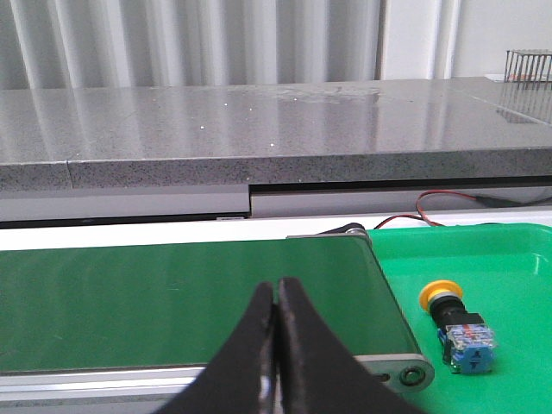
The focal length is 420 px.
fingertips to the green tray located at 500,258, forward component along the tool axis only?
32.6 centimetres
fingertips to the button located at 457,324, forward component along the tool axis only?
18.8 centimetres
fingertips to the green conveyor belt located at 181,303, forward component along the tool axis only?
17.1 centimetres
